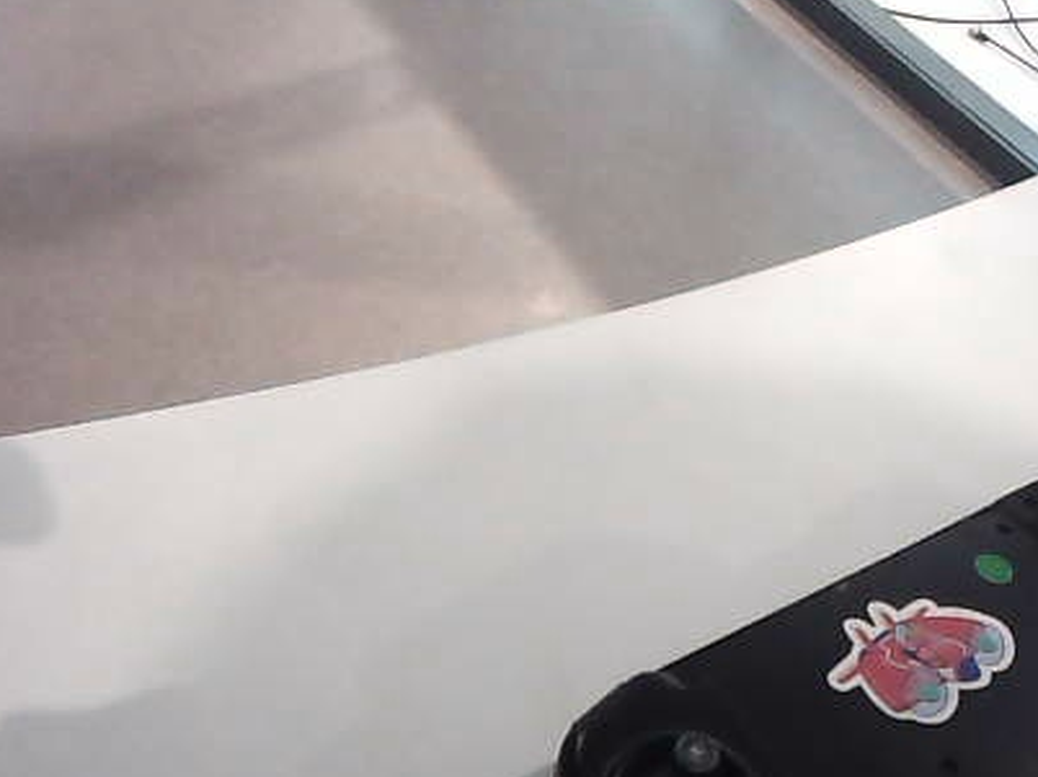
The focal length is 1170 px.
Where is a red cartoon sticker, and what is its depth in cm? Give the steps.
Location: (920, 654)
Endpoints: (848, 637), (988, 681)
Apparent size = sqrt((988 - 848)^2 + (681 - 637)^2) = 147 px
Real size ≈ 3.5 cm
Distance from the camera = focal length * real size / apparent size = 1170 * 3.5 / 147 = 27.9 cm
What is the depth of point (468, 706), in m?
0.286
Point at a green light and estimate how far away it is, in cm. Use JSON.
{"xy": [995, 569], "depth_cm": 30.7}
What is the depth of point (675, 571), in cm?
32.3
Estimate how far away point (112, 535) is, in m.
0.297
